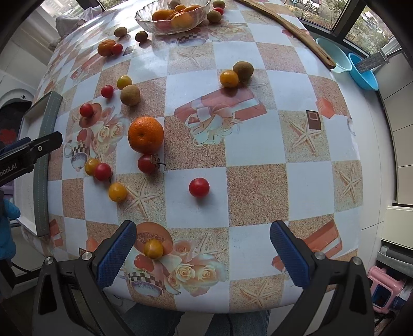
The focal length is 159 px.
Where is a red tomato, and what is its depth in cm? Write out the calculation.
Pixel: (199, 187)
Edges: (192, 180), (206, 195)
Size in pixels = √((206 − 192)² + (195 − 180)²) = 21 px
Real size ≈ 2.0 cm
Depth = focal length × real size ÷ size in pixels = 159 × 2.0 ÷ 21 = 15.1 cm
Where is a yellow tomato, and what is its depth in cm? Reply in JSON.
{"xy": [153, 248], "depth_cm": 14.9}
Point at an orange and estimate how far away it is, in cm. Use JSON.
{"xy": [146, 134], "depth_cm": 14.2}
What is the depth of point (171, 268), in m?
0.16
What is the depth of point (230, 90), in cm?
16.7
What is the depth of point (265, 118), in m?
0.16
